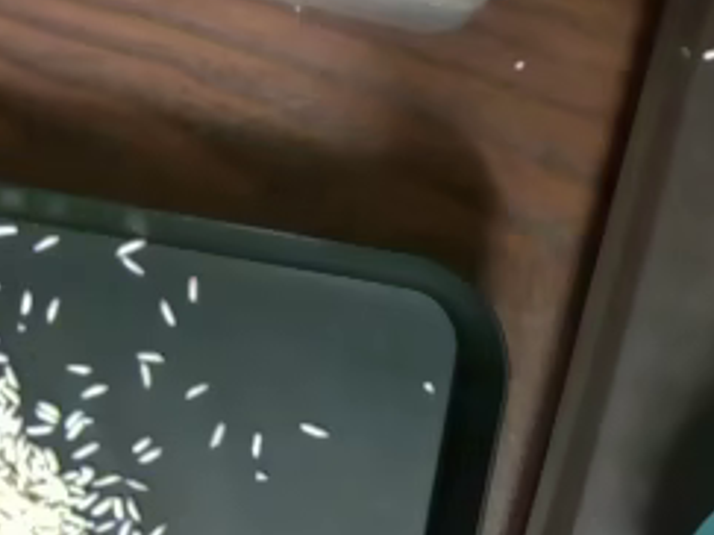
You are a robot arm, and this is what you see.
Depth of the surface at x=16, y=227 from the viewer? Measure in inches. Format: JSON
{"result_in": 10.0}
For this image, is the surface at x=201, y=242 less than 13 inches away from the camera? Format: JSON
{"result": true}
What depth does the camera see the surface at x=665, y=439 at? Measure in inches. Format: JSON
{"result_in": 9.6}
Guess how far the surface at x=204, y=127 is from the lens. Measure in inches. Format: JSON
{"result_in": 10.1}
